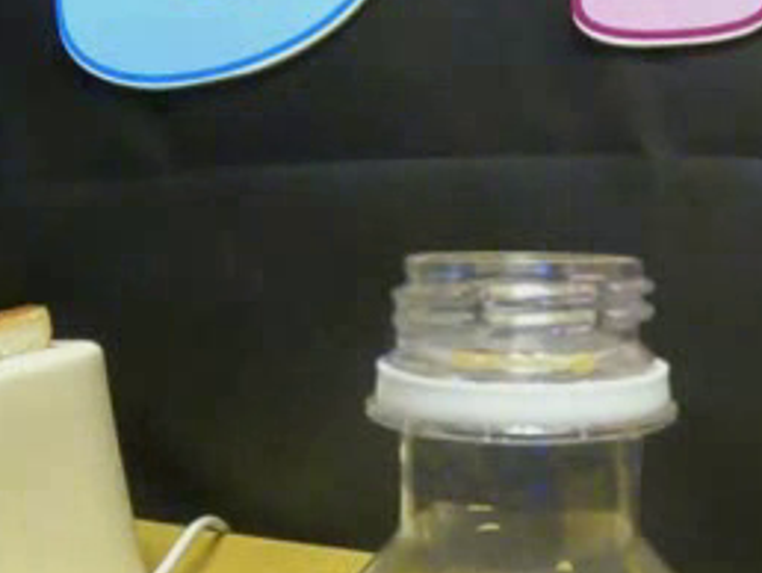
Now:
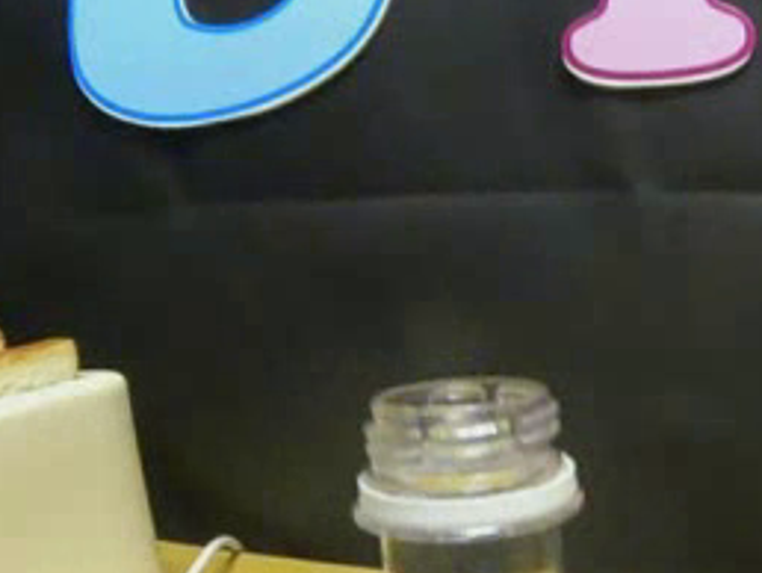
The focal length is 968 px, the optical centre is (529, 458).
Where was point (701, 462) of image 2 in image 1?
[712, 441]
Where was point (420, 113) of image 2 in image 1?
[421, 73]
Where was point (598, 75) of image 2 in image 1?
[610, 33]
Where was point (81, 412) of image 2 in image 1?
[53, 383]
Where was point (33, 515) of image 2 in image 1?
[1, 492]
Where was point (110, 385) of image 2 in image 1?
[85, 355]
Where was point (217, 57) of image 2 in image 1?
[208, 15]
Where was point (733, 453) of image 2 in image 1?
[747, 434]
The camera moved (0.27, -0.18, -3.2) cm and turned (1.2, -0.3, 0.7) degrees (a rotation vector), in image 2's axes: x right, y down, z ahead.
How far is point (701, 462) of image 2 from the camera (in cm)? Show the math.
Same point in image 1: (712, 441)
Lens distortion: small
With the camera's turn undone = (712, 441) rotated by (-1.2, 0.3, -0.7) degrees = (717, 459)
Shift in x = 717 − 701 = 16 px
Pixels from centre = 717 − 529 = 188 px
Depth = (focal length × move right − pixels from centre × move ahead) / shift = (968 × 0.27 − 188 × (-3.2)) / 16 = (261.36 − (-601.6)) / 16 = 862.96 / 16 = 53.9 cm
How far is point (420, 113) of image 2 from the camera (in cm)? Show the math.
Same point in image 1: (421, 73)
Lens distortion: too large to triangulate
Depth ≈ 55.3 cm
